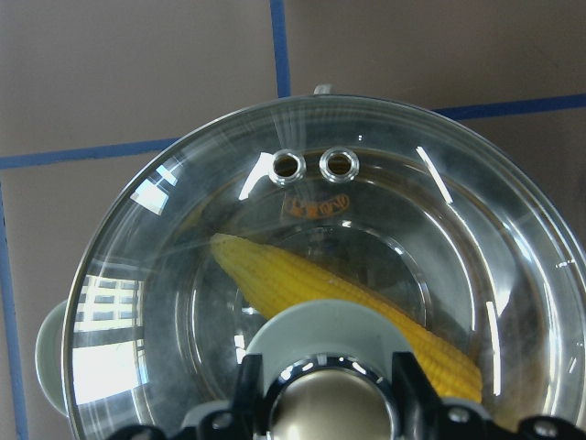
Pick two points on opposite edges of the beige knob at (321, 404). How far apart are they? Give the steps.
Real size ≈ 3.3 cm
Endpoints: (276, 404), (385, 404)
Size in pixels = 385 − 276 = 109 px
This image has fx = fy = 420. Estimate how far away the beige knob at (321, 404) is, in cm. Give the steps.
Distance = focal length × real size / size in pixels = 420 × 3.3 / 109 = 12.7 cm
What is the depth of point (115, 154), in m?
0.34
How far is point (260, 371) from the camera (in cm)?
14.3
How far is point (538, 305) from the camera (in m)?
0.21
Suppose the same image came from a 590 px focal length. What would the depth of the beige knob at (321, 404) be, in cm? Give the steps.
Distance = focal length × real size / size in pixels = 590 × 3.3 / 109 = 17.9 cm
